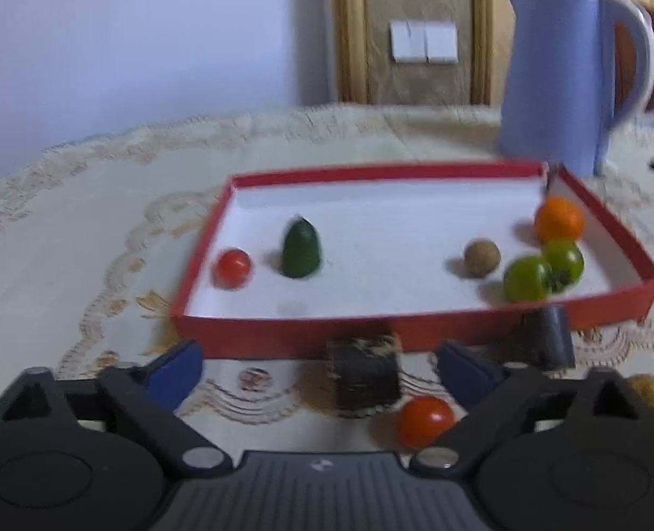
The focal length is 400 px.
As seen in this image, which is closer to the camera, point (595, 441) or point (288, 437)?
point (595, 441)

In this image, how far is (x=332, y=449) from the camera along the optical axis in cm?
17.5

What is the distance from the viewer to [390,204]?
1.158ft

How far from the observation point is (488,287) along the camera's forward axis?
260 millimetres

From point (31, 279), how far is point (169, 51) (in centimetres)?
73.0

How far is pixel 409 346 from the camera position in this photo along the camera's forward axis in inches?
8.42

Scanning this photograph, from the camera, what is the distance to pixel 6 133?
767 millimetres

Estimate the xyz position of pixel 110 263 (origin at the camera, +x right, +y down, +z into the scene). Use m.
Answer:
(-0.186, 0.000, 0.308)

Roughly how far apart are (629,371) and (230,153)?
19.03 inches

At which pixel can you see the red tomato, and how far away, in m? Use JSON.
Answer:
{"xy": [425, 420], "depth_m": 0.163}

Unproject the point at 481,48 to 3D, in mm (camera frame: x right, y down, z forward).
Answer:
(396, -545, 852)

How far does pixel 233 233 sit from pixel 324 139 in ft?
0.809

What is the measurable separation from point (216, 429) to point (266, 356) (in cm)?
5.1

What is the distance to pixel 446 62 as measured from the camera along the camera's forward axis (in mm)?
864

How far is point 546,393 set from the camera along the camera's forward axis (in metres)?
0.078

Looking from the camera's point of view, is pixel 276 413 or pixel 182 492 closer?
pixel 182 492

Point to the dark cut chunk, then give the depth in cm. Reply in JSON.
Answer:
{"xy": [365, 374], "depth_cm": 17.8}

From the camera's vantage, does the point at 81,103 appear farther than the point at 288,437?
Yes

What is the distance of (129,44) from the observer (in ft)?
2.485
